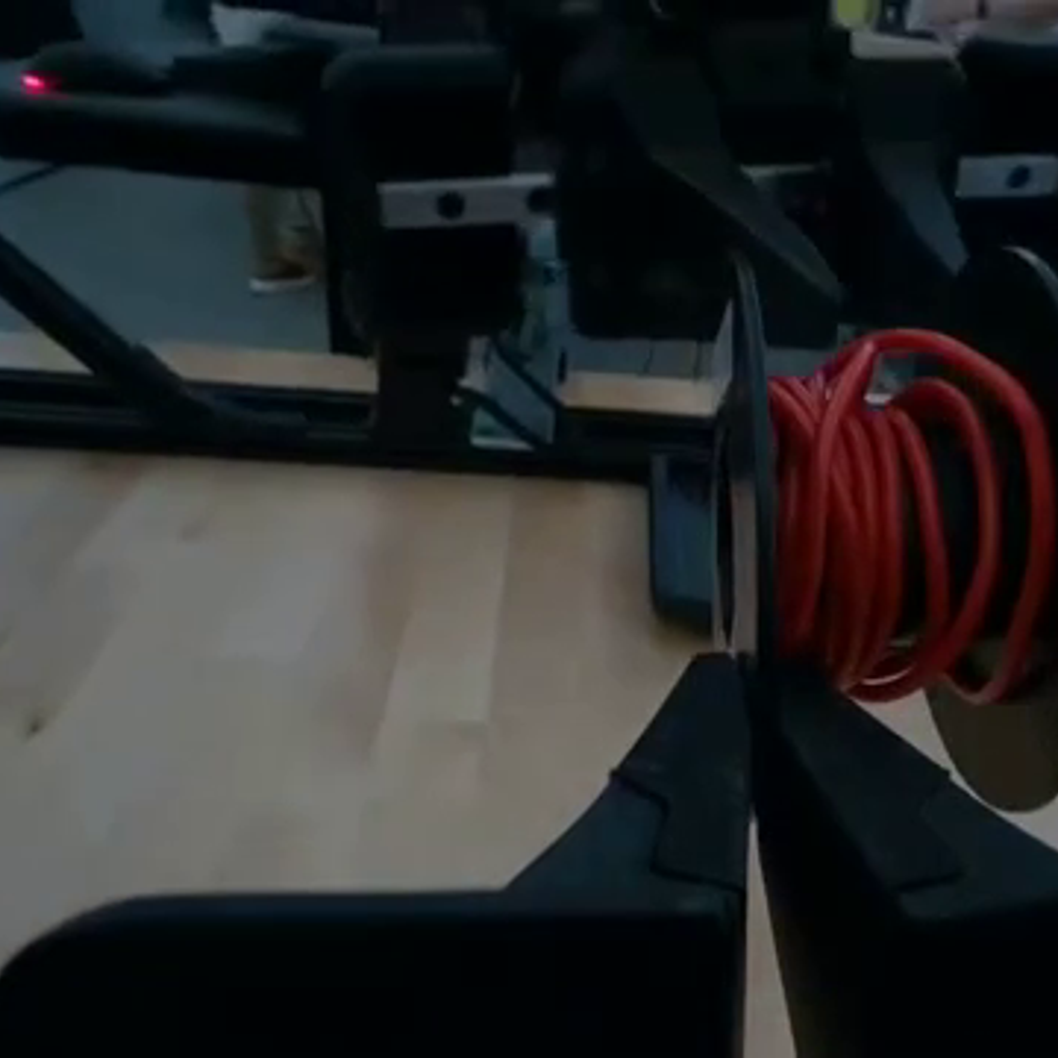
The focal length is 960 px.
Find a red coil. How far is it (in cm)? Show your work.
Pixel: (856, 451)
Edges: (908, 329), (923, 685)
Span in the image = √((923 - 908)² + (685 - 329)²) = 356 px
Physical span ≈ 4.4 cm
Depth = focal length · physical span / span in the image = 960 · 4.4 / 356 = 11.9 cm
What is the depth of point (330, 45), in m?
0.833
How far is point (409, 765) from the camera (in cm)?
38.3
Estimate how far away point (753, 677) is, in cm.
9.6
